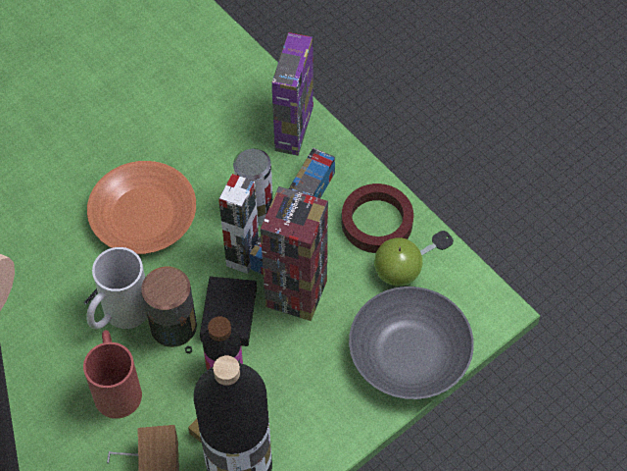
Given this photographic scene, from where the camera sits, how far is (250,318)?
194.8cm

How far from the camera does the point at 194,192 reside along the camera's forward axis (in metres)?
2.06

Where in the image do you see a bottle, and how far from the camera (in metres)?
(233,417), 1.632 metres

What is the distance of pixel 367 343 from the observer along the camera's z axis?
1941mm

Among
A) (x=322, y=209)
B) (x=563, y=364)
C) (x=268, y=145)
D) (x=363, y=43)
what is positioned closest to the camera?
(x=322, y=209)

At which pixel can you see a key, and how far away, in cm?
(439, 241), 203.4 cm

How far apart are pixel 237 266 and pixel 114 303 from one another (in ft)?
0.65

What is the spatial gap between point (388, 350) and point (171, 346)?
0.995ft

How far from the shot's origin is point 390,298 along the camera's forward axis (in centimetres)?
195.9

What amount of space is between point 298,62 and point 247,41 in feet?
0.86

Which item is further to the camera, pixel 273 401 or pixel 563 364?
pixel 563 364

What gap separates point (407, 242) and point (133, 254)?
385 millimetres

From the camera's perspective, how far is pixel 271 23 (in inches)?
134.10

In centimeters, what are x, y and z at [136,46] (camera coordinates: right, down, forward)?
(-28.3, -30.2, 222.2)

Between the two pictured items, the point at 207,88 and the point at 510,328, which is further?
the point at 207,88

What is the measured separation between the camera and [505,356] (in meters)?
2.95

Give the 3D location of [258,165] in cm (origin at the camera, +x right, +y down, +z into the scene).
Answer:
(-7.8, -9.8, 194.7)

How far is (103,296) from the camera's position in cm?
188.6

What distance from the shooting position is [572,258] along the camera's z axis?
3.07 meters
